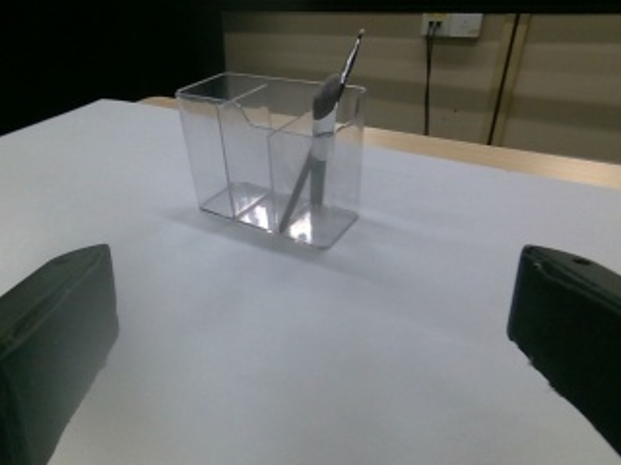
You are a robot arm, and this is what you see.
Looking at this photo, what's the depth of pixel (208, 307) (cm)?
about 25.8 cm
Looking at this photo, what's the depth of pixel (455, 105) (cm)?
about 145.4 cm
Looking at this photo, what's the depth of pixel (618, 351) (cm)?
about 7.0 cm
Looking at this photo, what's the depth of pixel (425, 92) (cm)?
about 146.0 cm
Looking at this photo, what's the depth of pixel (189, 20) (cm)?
about 120.0 cm
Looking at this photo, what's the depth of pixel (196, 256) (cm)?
about 30.0 cm
